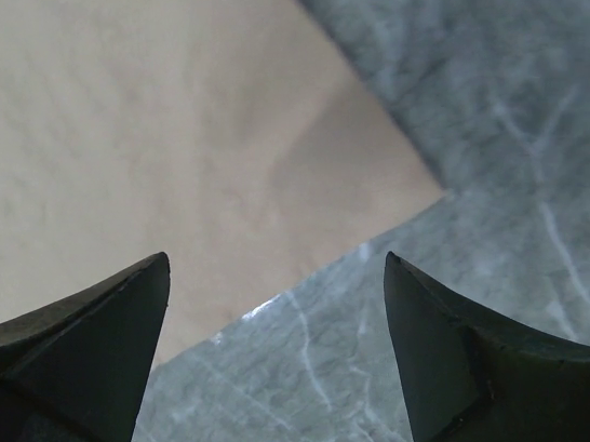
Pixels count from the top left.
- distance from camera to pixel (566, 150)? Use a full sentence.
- Pixel (566, 150) lies at roughly 16.5 cm from the camera.
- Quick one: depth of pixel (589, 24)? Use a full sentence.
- The camera is separated from pixel (589, 24) by 14.6 cm.
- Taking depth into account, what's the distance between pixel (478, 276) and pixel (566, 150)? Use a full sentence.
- Between pixel (478, 276) and pixel (566, 150), the distance is 6.4 cm.
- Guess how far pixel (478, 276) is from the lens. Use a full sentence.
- The image puts pixel (478, 276) at a depth of 19.5 cm.
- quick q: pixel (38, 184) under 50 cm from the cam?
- Yes.
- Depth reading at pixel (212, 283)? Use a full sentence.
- In camera coordinates, pixel (212, 283) has a depth of 22.8 cm.
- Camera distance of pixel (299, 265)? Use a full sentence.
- The camera sees pixel (299, 265) at a depth of 21.1 cm.
